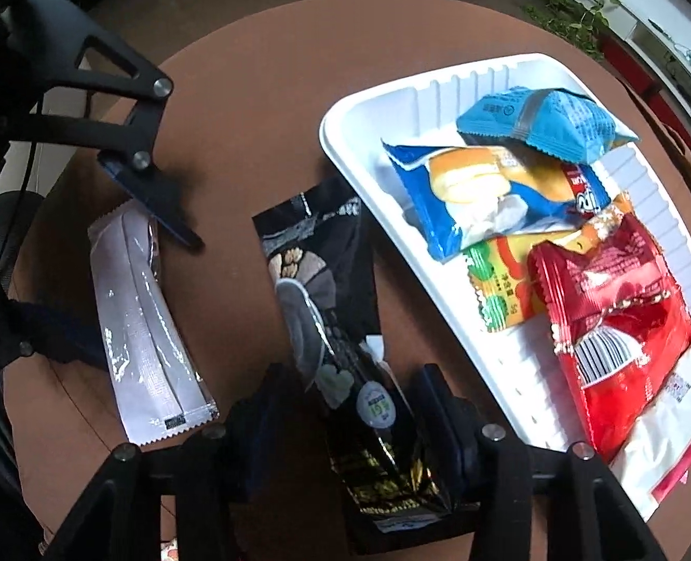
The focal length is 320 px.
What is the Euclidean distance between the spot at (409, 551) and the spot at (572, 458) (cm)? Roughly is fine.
around 8 centimetres
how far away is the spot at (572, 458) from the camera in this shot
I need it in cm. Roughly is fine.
around 6 centimetres
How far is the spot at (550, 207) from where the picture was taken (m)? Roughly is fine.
around 0.11 metres
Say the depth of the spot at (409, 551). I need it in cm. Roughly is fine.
around 9 centimetres
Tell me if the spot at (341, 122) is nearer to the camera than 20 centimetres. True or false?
true
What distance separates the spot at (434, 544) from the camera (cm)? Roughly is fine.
around 10 centimetres
